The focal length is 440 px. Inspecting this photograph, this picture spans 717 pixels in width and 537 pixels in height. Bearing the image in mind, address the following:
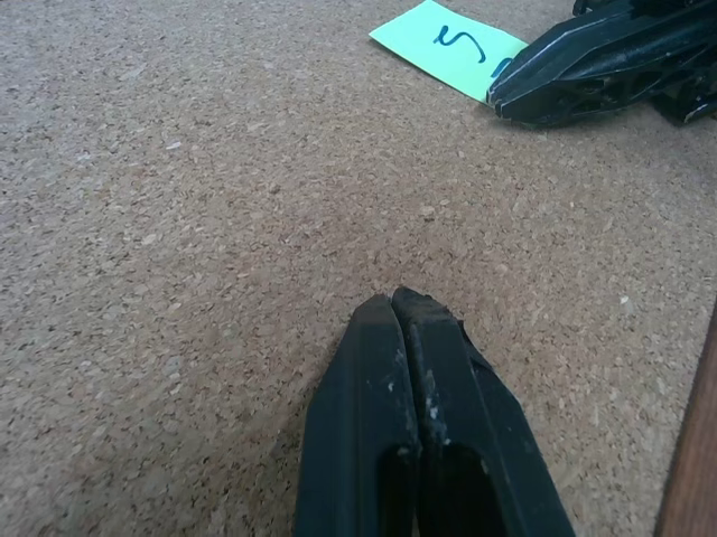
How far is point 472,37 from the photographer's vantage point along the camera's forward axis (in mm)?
192

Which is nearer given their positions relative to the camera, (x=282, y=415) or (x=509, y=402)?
(x=509, y=402)

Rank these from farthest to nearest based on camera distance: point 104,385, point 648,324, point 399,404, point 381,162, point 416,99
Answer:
point 416,99 > point 381,162 > point 648,324 > point 104,385 > point 399,404

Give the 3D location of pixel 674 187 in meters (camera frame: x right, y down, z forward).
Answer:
(0.108, -0.029, 0.149)

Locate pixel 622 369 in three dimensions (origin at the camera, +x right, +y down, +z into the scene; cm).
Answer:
(6.3, 2.4, 10.5)

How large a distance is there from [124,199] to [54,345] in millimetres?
42

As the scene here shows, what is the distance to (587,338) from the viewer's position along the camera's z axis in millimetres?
109

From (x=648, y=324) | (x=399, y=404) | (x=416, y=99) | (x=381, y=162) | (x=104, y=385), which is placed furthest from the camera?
(x=416, y=99)

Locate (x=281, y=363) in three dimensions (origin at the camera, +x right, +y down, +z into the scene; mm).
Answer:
(-17, 20, 95)

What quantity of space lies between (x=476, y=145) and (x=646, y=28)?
2.56 inches

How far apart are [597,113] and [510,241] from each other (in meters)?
0.085

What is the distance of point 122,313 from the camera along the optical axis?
9.7 cm

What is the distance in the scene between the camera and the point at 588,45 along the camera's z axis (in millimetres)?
141

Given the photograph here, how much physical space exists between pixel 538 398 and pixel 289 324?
58 mm

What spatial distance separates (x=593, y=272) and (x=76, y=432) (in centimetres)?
12.8

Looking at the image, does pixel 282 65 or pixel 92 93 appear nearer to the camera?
pixel 92 93

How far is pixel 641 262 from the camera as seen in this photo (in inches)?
4.98

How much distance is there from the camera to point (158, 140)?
0.130m

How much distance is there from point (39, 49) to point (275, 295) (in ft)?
0.423

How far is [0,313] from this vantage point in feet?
0.306

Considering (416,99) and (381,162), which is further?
(416,99)

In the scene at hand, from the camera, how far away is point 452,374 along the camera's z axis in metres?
0.068

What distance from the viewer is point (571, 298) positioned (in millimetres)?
116
